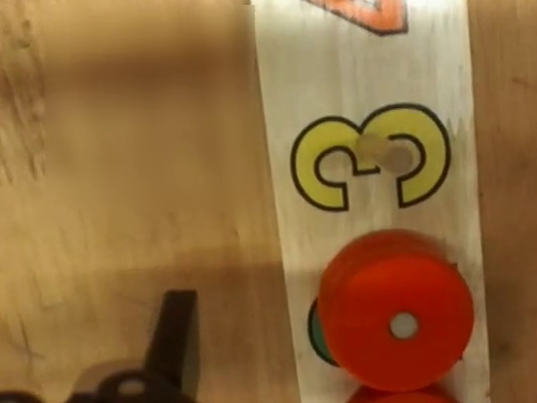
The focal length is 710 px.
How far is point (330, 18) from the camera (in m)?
0.19
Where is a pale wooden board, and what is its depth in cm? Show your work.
Pixel: (338, 71)
Edge pixels: (273, 173), (475, 161)
Span in pixels = √((475 − 273)² + (173 − 161)²) = 202 px
Real span ≈ 5.6 cm
Depth = focal length × real span / span in pixels = 710 × 5.6 / 202 = 19.7 cm
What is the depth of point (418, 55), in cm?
18.9
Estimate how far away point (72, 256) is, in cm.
20.0
